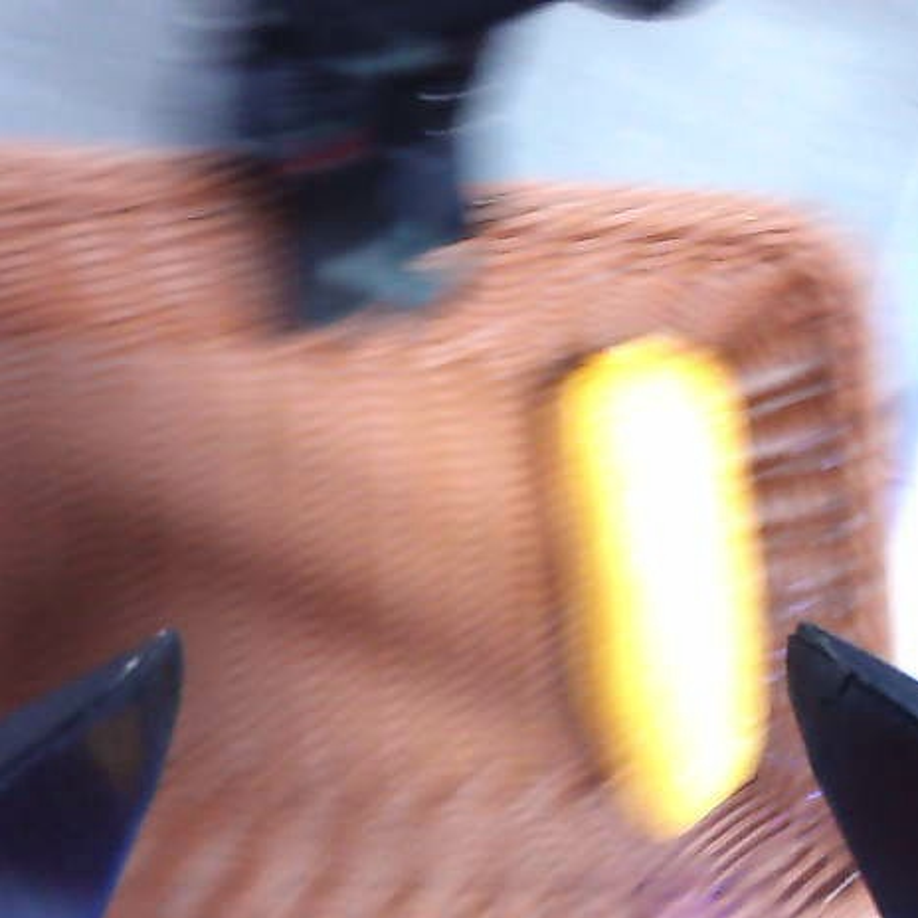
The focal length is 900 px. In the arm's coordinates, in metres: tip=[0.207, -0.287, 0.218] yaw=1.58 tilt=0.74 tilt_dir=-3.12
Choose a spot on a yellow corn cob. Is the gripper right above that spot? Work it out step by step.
Yellow corn cob: pixel (667, 638)
Going straight down, the gripper lands at: (495, 750)
Offset right in the image: about 0.050 m
Offset up in the image: about 0.029 m
Image right, in the arm's axes = (cos(yaw), sin(yaw)) = (cos(1.58), sin(1.58)) = (-0.009, 1.000)
Image up, in the arm's axes = (-sin(yaw), cos(yaw)) = (-1.000, -0.009)
Move = offset right * image right + offset up * image up = 0.050 * (-0.009, 1.000) + 0.029 * (-1.000, -0.009) = (-0.029, 0.050) m
New position = tip + move = (0.207, -0.287) + (-0.029, 0.050) = (0.178, -0.237) m
Distance to move = sqrt((-0.029)^2 + 0.050^2) = 0.058 m
Lined up (within 0.02 m)? 0.058 >= 0.02, so no
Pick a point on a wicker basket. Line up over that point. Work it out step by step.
Wicker basket: pixel (97, 456)
Going straight down, the gripper lands at: (495, 750)
Offset right in the image: about -0.107 m
Offset up in the image: about 0.073 m
Image right, in the arm's axes = (cos(yaw), sin(yaw)) = (cos(1.58), sin(1.58)) = (-0.009, 1.000)
Image up, in the arm's axes = (-sin(yaw), cos(yaw)) = (-1.000, -0.009)
Move = offset right * image right + offset up * image up = -0.107 * (-0.009, 1.000) + 0.073 * (-1.000, -0.009) = (-0.072, -0.108) m
New position = tip + move = (0.207, -0.287) + (-0.072, -0.108) = (0.135, -0.395) m
Distance to move = sqrt((-0.072)^2 + (-0.108)^2) = 0.130 m
Lined up before moving (within 0.02 m)? 0.130 >= 0.02, so no
